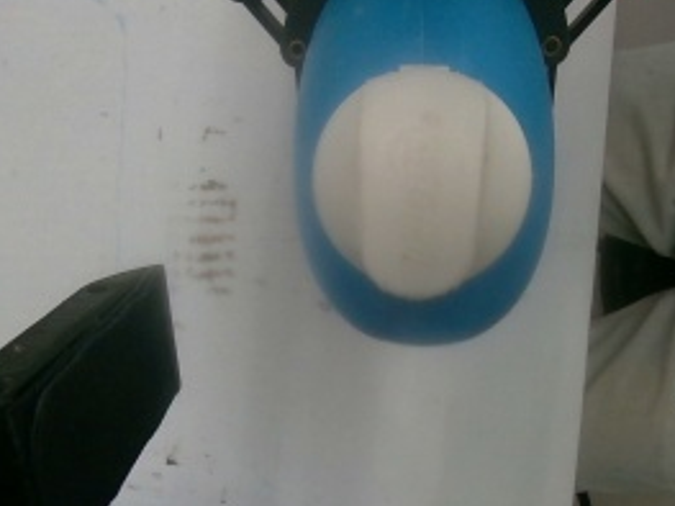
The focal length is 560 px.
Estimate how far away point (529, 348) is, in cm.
34.3
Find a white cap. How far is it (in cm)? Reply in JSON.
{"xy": [422, 157], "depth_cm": 7.3}
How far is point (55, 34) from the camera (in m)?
0.355
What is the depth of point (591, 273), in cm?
34.0
